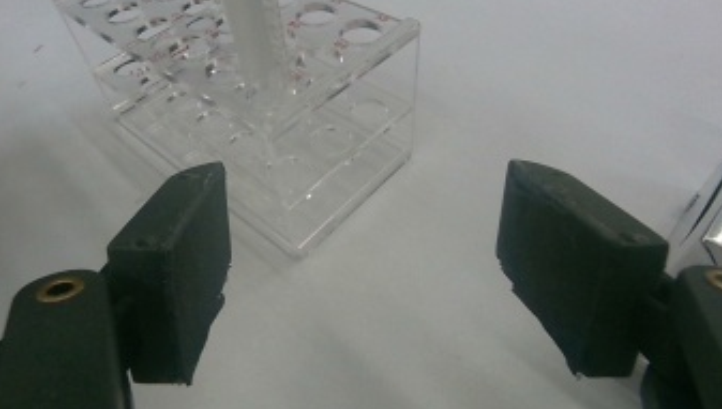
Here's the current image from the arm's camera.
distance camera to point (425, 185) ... 22 cm
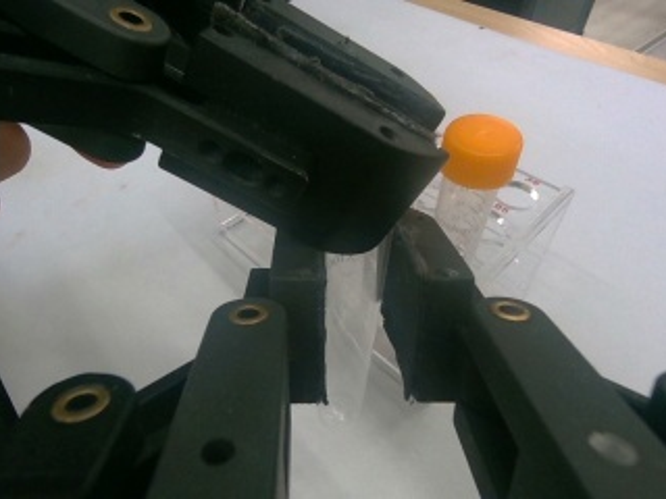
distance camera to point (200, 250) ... 26 cm
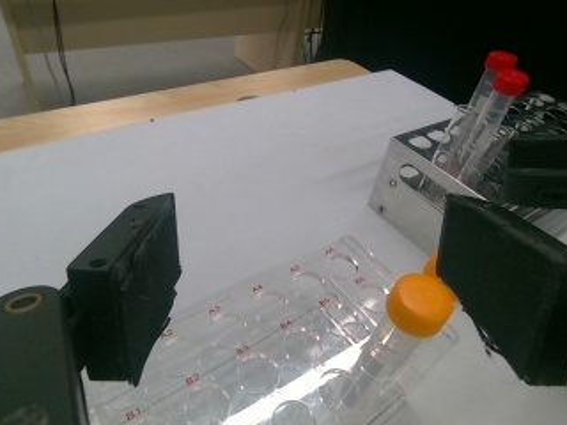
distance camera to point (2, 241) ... 27 cm
